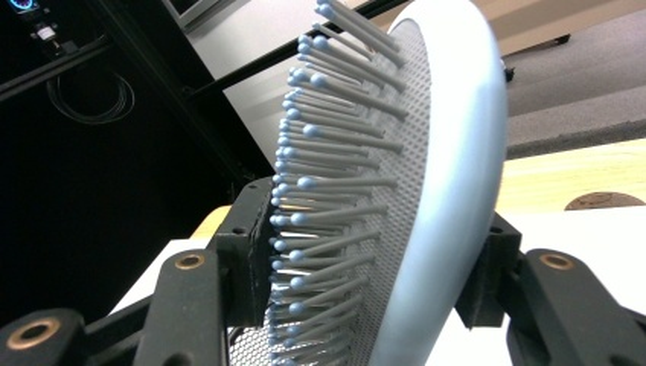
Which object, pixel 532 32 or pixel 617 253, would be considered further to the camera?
pixel 532 32

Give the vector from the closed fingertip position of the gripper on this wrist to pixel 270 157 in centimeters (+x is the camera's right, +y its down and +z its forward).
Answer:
(-28.5, -13.8, 165.7)

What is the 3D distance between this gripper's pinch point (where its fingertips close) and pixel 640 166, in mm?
282

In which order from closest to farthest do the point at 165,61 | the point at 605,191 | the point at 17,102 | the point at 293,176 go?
the point at 293,176
the point at 605,191
the point at 17,102
the point at 165,61

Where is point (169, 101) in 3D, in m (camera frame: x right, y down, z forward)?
(-0.612, -0.326, 1.326)

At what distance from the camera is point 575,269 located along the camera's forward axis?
67 mm

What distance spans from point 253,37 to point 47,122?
0.787 meters

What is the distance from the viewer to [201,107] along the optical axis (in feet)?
4.532

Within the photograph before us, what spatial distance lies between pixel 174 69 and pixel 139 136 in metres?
0.302

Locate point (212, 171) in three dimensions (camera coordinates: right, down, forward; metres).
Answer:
(-0.508, -0.051, 1.534)

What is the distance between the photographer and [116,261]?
48.80 inches

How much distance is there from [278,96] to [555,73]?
4.041ft

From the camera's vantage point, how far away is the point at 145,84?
1.323m

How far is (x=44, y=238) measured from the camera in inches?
42.68

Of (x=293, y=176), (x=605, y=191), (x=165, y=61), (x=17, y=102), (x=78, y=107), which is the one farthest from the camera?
(x=165, y=61)

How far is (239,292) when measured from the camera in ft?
0.249

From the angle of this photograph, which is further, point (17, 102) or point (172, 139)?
point (172, 139)

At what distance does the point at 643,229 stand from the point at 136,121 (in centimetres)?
147.0

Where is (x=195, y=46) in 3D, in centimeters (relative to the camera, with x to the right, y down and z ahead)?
(-55.9, -60.1, 145.8)

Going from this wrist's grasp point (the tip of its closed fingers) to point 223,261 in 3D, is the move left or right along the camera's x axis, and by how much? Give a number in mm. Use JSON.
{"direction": "left", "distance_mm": 31}

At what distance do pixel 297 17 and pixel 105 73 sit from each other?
0.753 m

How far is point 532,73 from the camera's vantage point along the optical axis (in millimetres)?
1531

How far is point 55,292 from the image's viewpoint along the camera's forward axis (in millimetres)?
1097

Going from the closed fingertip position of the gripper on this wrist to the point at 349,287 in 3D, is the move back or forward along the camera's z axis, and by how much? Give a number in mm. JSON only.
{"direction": "back", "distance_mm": 42}

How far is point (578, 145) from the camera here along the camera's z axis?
1.091 m

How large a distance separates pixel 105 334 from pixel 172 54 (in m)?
1.450
